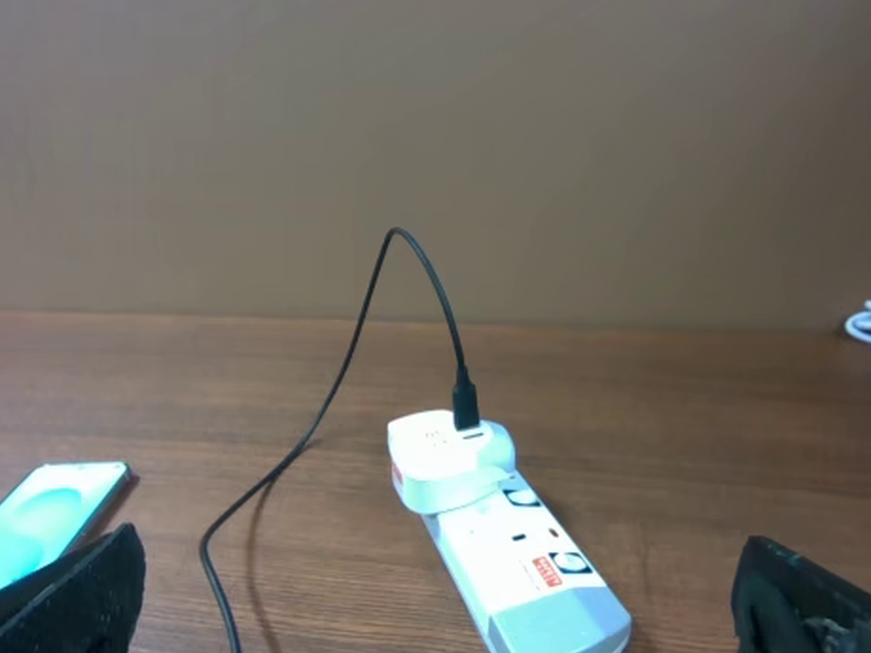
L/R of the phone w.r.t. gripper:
left
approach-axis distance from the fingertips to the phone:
218 millimetres
